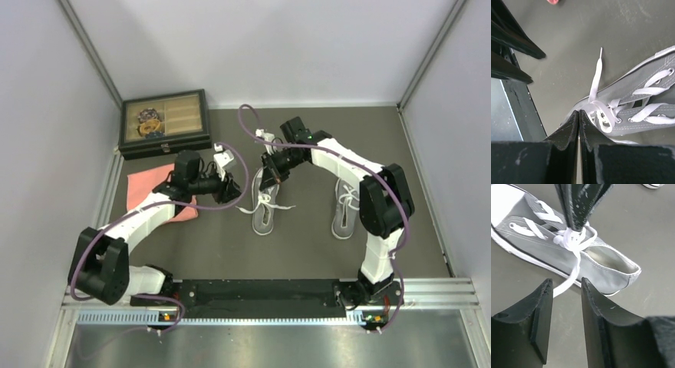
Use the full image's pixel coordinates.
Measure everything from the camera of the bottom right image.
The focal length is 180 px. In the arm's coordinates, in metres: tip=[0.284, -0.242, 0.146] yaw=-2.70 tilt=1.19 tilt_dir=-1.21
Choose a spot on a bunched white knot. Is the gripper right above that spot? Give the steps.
Bunched white knot: at (569, 239)
Spot straight below the gripper: (551, 297)
Error right in the image ~ 0.013 m
Error up in the image ~ 0.062 m
Image right, in the arm's axes = (cos(yaw), sin(yaw)) = (cos(-2.70), sin(-2.70)) = (-0.904, -0.427)
Image up, in the arm's axes = (-sin(yaw), cos(yaw)) = (0.427, -0.904)
Move = error right * image right + error up * image up = 0.013 * (-0.904, -0.427) + 0.062 * (0.427, -0.904) = (0.015, -0.062) m
Goal = tip + move = (0.284, -0.242) + (0.015, -0.062) = (0.299, -0.304) m
Distance to move = sqrt(0.015**2 + (-0.062)**2) = 0.064 m
Lined up (within 0.02 m)? 0.064 >= 0.02, so no
